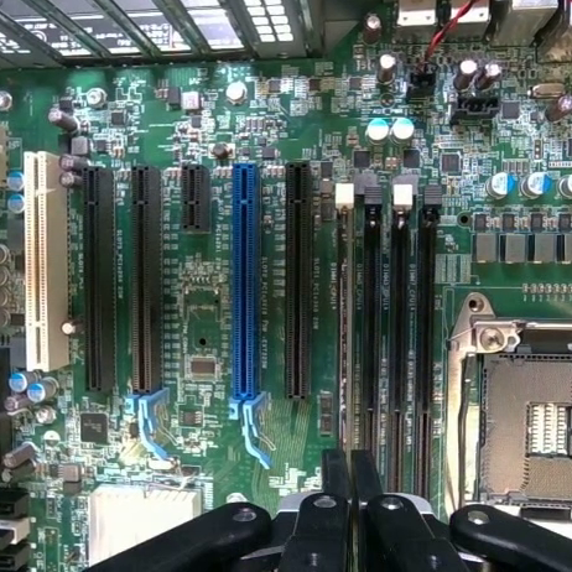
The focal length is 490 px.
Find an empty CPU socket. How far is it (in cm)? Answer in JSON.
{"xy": [552, 405], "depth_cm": 18.3}
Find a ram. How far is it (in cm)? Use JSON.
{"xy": [344, 332], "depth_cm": 18.7}
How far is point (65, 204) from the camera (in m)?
0.20
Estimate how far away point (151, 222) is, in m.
0.19
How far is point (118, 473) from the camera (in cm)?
20.4
